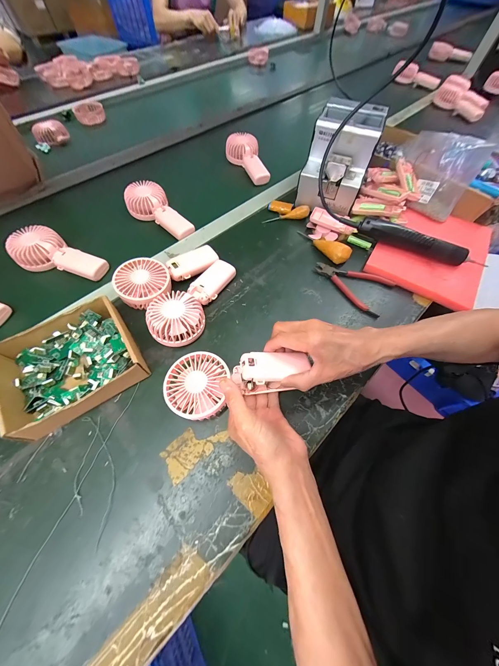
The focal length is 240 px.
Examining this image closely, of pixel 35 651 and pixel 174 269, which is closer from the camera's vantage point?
pixel 35 651

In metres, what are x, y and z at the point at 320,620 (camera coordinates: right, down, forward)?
(0.060, 0.243, 0.200)

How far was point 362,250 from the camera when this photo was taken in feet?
1.583

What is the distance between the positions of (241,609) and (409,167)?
127.6 cm

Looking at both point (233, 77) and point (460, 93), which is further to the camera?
point (233, 77)

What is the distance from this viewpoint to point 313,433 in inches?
12.89

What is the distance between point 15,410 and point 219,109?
1.329 m

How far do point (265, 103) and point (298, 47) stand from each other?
59.0cm

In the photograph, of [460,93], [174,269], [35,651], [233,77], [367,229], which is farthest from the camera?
[233,77]

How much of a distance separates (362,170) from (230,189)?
34.1 centimetres

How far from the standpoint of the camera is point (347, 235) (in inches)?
19.36

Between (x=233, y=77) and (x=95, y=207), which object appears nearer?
(x=95, y=207)

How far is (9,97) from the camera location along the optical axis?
2.522 feet

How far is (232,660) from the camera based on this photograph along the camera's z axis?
66.9 centimetres

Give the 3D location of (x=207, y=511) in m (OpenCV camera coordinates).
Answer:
(-0.050, 0.214, 0.284)

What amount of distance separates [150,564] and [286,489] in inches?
6.89

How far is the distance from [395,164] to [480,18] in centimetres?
164.1

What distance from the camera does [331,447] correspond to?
1.455 feet

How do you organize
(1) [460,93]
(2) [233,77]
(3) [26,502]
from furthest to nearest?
(2) [233,77], (1) [460,93], (3) [26,502]

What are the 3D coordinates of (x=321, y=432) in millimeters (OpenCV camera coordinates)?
(100, 139, 328)

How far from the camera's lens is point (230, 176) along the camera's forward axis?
0.654 metres

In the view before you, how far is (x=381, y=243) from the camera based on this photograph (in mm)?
470

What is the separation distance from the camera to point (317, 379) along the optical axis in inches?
11.39
